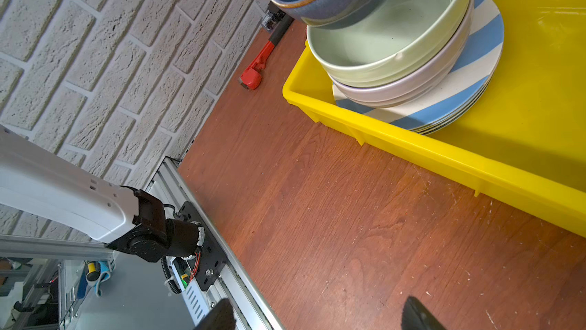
Would shoving the blue-white striped plate located at (x=479, y=44) rightward bring it closer to the middle of the picture?
A) no
B) yes
A)

Which side edge, left or right, would the lavender-grey bowl located at (x=400, y=83) leave the frame through if it took the longest horizontal path out?
A) left
B) right
A)

After spinning the image half a turn, is the blue-white striped plate located at (x=479, y=44) on the right-hand side?
A) no
B) yes
A)

